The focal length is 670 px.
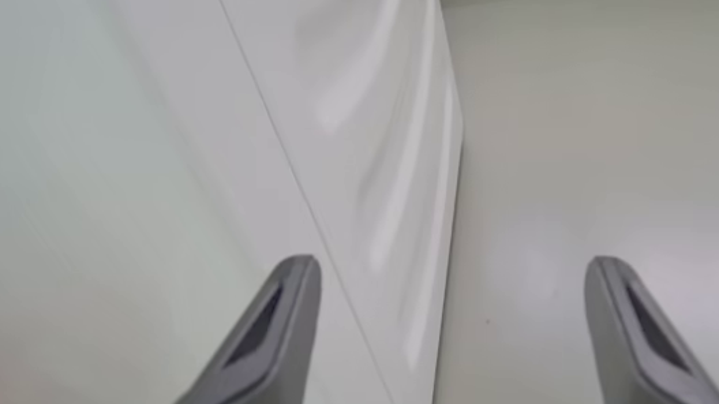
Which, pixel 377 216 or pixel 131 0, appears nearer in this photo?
pixel 131 0

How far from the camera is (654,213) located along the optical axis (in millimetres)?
604

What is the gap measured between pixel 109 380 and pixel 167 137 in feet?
0.52

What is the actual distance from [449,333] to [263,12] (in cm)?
36.7

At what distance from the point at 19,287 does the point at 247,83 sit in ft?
0.41

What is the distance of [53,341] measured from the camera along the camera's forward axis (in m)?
0.30

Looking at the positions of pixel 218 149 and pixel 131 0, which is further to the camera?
pixel 218 149

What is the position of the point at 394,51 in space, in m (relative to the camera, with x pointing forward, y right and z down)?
(0.477, 0.025, -0.106)

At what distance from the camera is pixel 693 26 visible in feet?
2.70

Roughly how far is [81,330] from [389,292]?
0.18 metres

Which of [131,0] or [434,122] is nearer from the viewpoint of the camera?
[131,0]

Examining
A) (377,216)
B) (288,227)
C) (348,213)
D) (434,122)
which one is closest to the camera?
(288,227)

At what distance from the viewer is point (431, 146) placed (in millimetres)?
581

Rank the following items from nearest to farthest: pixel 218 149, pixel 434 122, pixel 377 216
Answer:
pixel 218 149
pixel 377 216
pixel 434 122

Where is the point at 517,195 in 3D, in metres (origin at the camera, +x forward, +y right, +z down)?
(0.678, 0.162, -0.005)

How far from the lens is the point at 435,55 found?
2.075 ft

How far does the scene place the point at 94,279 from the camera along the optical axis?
26.6 centimetres

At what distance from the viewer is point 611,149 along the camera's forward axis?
691 millimetres

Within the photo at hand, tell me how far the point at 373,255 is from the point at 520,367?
209mm

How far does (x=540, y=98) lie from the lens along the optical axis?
796mm

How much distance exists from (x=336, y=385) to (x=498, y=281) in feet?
1.02

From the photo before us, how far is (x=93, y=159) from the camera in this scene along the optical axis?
222 mm

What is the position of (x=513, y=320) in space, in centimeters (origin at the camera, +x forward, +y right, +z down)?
(55.9, 13.1, 10.2)
